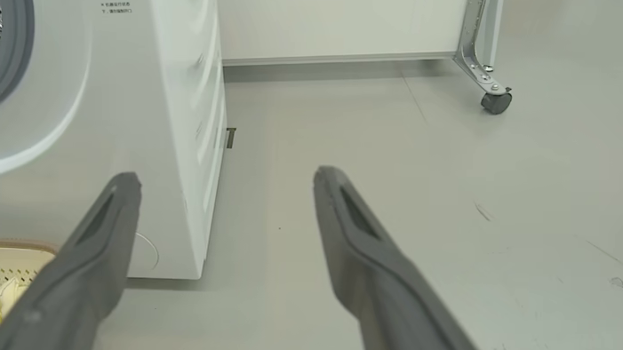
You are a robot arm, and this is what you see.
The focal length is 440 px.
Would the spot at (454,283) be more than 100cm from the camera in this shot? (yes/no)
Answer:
no
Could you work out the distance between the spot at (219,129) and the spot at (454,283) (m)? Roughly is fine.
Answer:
Between the spot at (219,129) and the spot at (454,283), the distance is 0.46m.
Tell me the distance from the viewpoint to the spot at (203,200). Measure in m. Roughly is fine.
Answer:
Relative to the camera, the spot at (203,200) sits at a depth of 0.64m.
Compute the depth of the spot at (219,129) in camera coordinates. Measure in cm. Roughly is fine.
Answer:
The spot at (219,129) has a depth from the camera of 83cm.
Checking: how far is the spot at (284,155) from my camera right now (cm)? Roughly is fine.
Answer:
From where the picture was taken, the spot at (284,155) is about 91cm away.
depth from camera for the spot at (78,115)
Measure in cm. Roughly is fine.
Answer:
The z-distance from the camera to the spot at (78,115) is 43cm.
